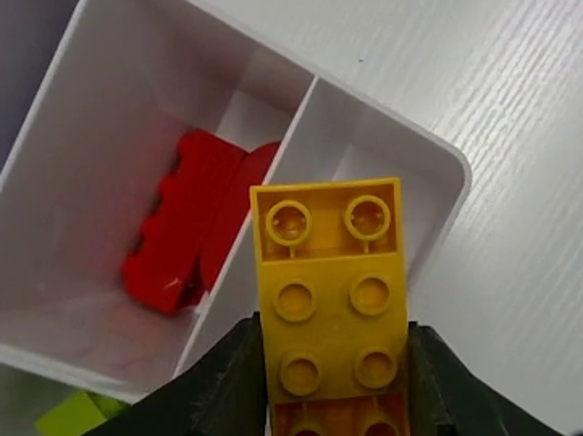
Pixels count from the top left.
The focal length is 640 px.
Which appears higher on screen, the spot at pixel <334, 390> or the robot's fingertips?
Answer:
the robot's fingertips
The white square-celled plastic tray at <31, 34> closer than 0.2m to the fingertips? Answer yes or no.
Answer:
yes
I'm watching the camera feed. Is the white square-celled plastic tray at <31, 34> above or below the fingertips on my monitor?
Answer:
above
